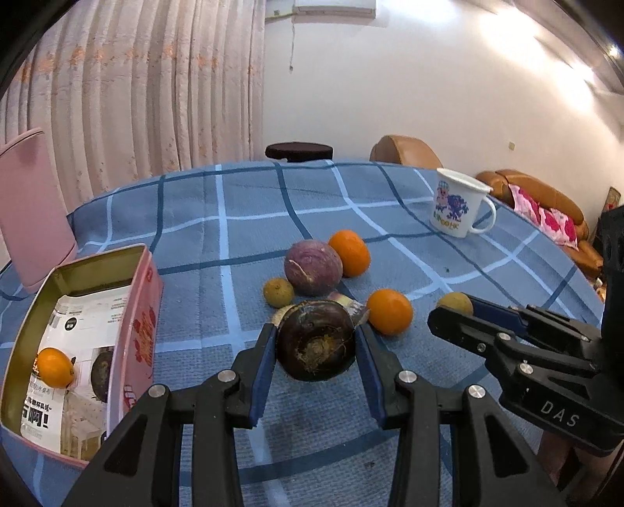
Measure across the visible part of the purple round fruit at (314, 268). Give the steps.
Actual size ≈ 4.9 cm
Endpoints: (284, 268), (342, 268)
Size in pixels = 342 - 284 = 58 px
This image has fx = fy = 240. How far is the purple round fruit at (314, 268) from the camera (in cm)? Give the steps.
Depth = focal length * actual size / size in pixels = 240 * 4.9 / 58 = 20.3 cm
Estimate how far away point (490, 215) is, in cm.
36.9
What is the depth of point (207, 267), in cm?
24.1
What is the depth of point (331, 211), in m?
0.369
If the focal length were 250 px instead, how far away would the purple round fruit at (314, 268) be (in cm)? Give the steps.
Depth = focal length * actual size / size in pixels = 250 * 4.9 / 58 = 21.1 cm
